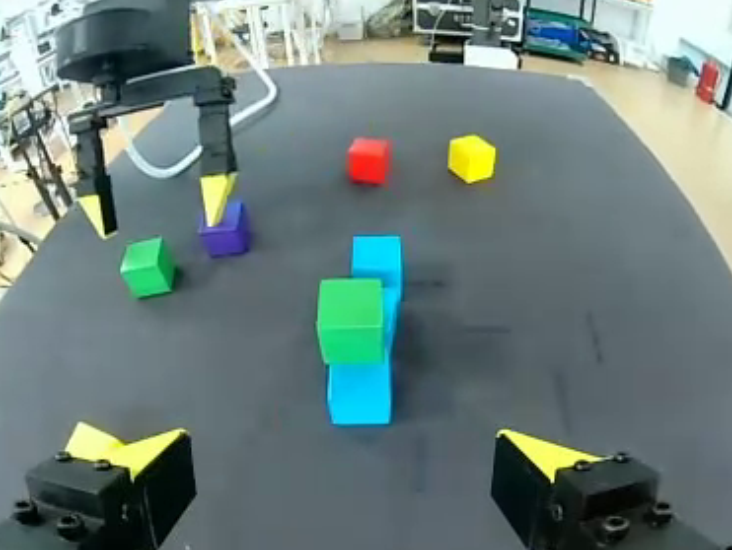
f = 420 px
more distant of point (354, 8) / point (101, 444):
point (354, 8)
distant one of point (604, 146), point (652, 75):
point (652, 75)
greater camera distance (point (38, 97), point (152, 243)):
point (38, 97)
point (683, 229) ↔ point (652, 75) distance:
460 cm
